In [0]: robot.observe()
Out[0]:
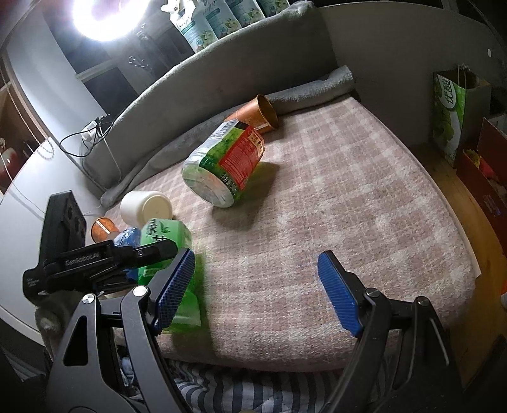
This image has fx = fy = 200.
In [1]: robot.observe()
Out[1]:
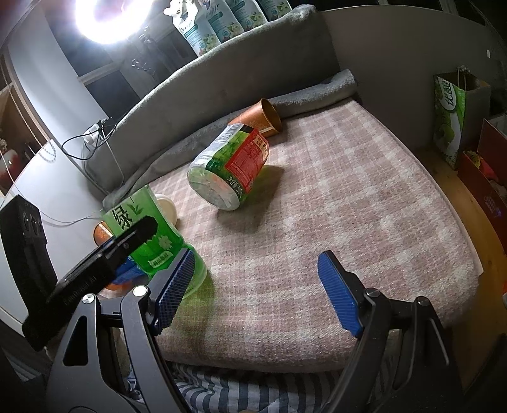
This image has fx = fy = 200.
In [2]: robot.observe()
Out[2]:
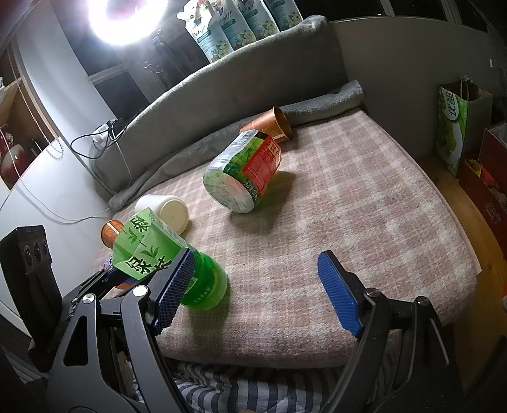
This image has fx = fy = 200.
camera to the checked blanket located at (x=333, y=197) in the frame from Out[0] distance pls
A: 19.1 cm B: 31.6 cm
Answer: A
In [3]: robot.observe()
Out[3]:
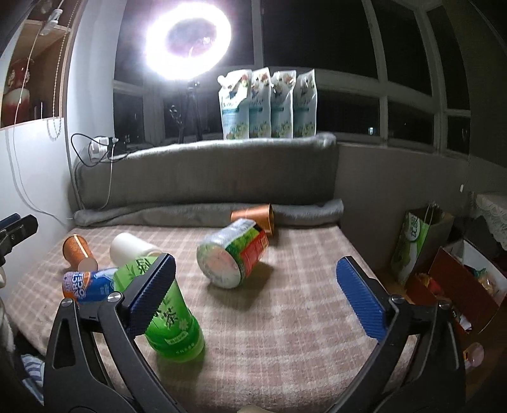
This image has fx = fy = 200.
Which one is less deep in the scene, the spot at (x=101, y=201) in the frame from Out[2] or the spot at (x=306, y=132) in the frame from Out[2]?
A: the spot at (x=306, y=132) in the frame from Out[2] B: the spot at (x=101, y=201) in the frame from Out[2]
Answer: A
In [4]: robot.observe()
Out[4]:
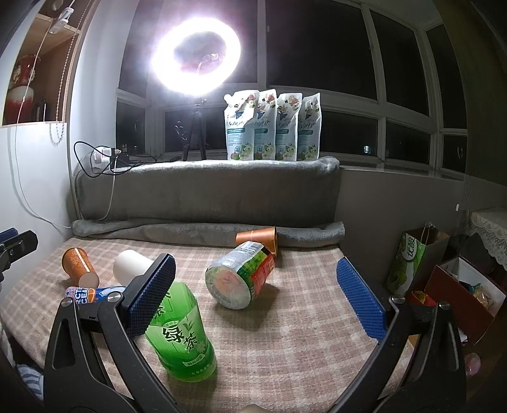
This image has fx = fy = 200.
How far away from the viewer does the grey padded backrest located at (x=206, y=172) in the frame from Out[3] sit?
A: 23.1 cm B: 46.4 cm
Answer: B
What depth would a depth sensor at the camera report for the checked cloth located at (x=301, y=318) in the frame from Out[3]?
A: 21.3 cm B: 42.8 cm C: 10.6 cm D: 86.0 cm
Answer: A
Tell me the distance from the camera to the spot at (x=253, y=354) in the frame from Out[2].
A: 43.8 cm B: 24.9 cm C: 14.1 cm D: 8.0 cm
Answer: C
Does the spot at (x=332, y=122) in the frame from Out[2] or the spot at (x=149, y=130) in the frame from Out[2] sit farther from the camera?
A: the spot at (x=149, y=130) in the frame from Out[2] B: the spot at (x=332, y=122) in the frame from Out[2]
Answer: A
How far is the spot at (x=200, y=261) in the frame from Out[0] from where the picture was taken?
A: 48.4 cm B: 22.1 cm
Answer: B
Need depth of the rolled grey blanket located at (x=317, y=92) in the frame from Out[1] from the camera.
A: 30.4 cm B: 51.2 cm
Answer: A
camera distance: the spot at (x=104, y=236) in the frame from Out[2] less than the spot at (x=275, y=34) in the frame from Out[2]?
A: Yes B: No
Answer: B
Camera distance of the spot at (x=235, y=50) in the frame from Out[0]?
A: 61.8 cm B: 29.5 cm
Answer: B
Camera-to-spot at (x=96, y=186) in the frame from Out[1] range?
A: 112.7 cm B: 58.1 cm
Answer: B
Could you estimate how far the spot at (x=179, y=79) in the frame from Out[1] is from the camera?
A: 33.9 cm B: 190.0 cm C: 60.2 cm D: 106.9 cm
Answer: A
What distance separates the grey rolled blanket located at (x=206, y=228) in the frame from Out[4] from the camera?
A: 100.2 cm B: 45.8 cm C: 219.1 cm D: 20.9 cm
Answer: B
